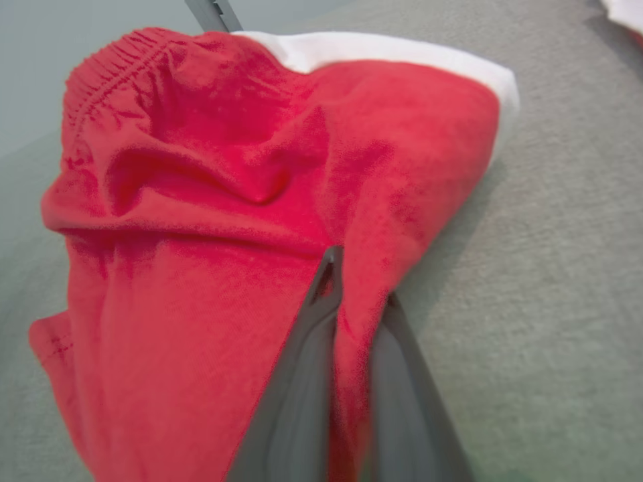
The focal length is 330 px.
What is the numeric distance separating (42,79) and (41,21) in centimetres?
11.5

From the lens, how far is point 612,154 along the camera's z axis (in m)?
0.096

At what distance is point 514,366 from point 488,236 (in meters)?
0.039

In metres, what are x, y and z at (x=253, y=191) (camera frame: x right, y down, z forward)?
(-0.029, -0.021, 0.144)

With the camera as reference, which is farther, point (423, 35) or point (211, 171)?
point (423, 35)

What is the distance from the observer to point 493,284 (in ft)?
0.301

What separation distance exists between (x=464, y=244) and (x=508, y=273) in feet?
0.052

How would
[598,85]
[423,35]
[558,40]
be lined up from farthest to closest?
[423,35] > [558,40] > [598,85]

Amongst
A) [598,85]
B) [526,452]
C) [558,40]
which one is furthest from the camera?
[558,40]

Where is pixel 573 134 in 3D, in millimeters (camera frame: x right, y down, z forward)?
(88, -38, 105)

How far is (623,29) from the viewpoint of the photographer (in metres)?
0.123

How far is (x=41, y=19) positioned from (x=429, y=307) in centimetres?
78.8

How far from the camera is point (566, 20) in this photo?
13.9cm

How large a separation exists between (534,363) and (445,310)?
26mm

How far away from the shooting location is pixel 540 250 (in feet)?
0.297

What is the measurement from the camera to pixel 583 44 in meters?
0.126

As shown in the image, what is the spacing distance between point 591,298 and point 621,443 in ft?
0.113

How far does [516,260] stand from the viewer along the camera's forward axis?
0.302ft

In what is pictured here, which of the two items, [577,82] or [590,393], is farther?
[577,82]

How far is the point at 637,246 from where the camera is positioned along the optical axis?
0.082 metres

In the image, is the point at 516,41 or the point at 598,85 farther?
the point at 516,41

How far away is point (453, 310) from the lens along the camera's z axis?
3.69 inches

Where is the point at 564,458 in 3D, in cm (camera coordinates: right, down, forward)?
(5.4, 4.9, 6.7)
